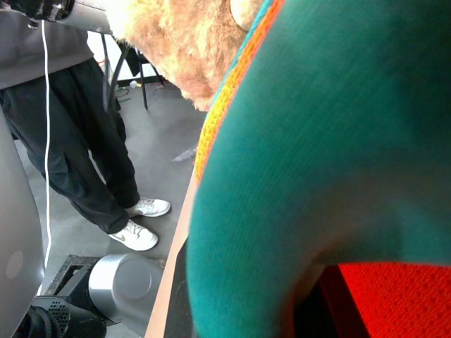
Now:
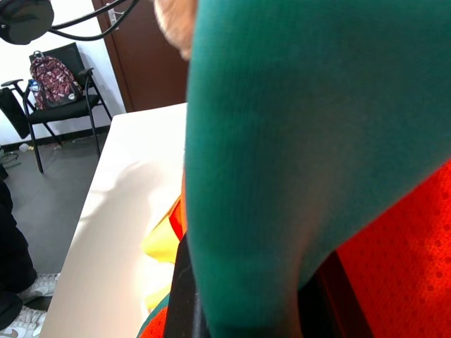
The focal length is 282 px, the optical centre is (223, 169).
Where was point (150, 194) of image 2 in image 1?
hidden
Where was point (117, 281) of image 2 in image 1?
hidden
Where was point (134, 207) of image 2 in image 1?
hidden
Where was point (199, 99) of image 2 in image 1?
moved
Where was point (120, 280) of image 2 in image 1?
hidden
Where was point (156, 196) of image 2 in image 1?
hidden
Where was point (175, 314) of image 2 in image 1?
on the gripper
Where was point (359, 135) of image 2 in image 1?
out of view
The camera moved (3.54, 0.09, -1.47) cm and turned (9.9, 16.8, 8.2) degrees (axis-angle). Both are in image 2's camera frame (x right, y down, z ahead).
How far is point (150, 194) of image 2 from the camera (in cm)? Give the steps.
Match in image 1: hidden, so can't triangulate
Depth by eye: about 43.2 cm
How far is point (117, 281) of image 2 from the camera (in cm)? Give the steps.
Match in image 1: hidden, so can't triangulate
Depth by eye: about 29.8 cm
